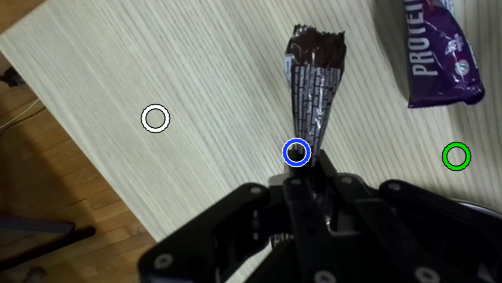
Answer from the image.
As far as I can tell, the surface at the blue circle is 16.0 centimeters from the camera.
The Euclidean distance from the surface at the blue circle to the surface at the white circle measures 13.0 centimeters.
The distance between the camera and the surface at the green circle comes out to 22.9 centimeters.
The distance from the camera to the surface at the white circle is 23.4 centimeters.
